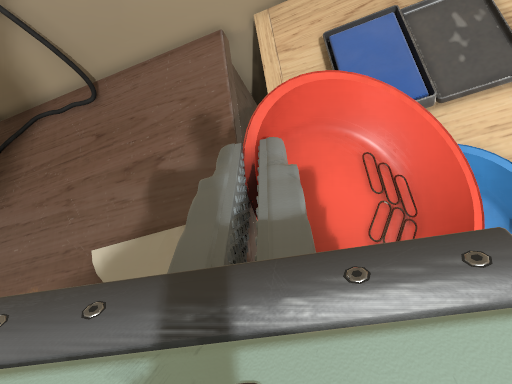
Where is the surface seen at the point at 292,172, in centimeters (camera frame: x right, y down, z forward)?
(1.3, -0.7, 13.8)

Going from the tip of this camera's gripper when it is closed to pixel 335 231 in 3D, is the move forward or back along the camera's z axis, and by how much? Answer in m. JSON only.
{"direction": "forward", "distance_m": 0.022}

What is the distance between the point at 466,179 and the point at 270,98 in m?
0.117

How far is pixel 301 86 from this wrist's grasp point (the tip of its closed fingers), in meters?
0.053

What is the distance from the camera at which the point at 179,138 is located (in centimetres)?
40.3

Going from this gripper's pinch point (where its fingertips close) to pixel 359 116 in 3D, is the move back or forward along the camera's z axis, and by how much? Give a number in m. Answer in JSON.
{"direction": "forward", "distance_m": 0.047}

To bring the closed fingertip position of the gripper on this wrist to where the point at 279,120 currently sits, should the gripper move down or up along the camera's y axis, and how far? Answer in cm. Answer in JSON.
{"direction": "up", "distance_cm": 2.6}

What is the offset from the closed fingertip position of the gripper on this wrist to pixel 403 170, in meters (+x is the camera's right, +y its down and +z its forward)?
(0.093, 0.000, 0.051)

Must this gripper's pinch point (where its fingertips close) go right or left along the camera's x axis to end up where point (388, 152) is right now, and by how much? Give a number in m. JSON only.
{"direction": "right", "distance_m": 0.085}

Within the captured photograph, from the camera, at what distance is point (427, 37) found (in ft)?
1.114

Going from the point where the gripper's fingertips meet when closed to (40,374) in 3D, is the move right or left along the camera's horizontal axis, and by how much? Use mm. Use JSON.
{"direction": "left", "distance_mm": 34}

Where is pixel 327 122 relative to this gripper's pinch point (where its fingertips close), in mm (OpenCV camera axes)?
(45, -29, 49)

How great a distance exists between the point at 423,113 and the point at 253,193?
12.2 centimetres

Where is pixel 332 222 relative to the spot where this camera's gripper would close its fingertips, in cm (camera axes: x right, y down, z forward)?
(4.3, 3.1, 2.4)

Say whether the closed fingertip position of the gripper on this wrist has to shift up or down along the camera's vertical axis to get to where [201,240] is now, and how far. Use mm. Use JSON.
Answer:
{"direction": "down", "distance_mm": 28}

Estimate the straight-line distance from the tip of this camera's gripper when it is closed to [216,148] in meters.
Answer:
0.201

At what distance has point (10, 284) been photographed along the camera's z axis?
40.9 centimetres

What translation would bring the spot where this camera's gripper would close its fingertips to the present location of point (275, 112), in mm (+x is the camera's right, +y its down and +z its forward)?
(11, -28, 13)

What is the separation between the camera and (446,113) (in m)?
0.309

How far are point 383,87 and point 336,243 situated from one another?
9.6cm
